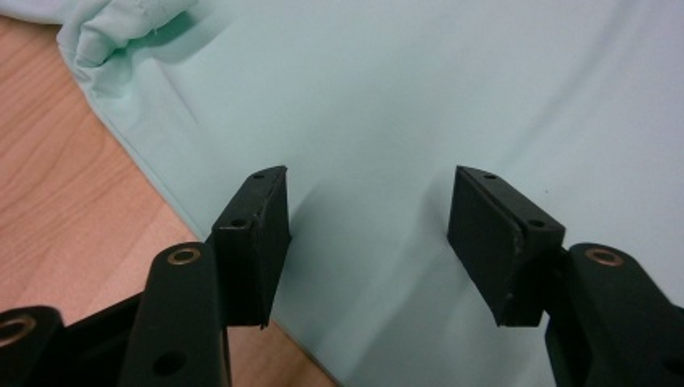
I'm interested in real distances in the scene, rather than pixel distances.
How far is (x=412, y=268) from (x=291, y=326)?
1.35 inches

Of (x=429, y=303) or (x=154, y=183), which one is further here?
(x=154, y=183)

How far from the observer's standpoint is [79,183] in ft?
0.378

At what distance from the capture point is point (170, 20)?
12.4cm

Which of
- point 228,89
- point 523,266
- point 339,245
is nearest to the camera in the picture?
point 523,266

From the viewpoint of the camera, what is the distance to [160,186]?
114 millimetres

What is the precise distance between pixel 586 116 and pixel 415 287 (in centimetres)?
7.3

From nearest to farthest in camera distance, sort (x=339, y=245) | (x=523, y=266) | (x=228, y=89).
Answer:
(x=523, y=266) < (x=339, y=245) < (x=228, y=89)

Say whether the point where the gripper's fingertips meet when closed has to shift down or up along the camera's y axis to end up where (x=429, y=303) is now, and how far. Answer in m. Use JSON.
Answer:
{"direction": "down", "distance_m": 0.020}

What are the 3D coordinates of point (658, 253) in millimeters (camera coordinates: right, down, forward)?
(89, 17, 97)

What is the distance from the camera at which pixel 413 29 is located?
0.119 metres

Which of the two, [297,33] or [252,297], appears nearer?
[252,297]

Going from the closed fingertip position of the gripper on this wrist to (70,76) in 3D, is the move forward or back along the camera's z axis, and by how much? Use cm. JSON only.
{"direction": "forward", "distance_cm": 1.9}

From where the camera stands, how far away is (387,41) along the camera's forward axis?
117mm

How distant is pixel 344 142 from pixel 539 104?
2.37 inches

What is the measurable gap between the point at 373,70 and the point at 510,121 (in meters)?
0.045

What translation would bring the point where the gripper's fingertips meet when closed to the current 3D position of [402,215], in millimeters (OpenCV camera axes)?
(6, -1, -20)

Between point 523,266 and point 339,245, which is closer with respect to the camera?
point 523,266

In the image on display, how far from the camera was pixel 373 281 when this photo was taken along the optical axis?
0.087 meters

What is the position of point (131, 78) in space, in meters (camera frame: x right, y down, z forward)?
(-0.070, -0.038, 0.116)

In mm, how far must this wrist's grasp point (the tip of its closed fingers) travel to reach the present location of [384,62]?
49

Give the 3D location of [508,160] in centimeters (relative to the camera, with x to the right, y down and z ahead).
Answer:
(4.8, -0.9, 9.9)

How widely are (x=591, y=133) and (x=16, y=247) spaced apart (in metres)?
0.177

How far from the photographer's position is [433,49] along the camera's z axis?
115 millimetres

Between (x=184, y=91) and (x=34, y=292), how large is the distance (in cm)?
7.5

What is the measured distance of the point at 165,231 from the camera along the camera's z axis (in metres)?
0.109

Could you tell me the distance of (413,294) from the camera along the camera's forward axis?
8.5 cm
